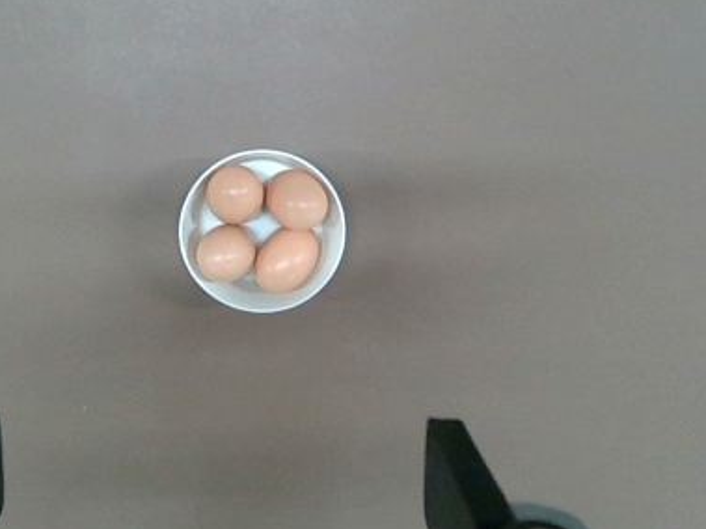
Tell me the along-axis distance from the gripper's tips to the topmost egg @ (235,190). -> 0.345 m
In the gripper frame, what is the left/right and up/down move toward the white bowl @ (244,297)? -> left: 0.002 m, down: 0.074 m
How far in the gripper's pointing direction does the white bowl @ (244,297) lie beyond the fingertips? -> 0.357 m
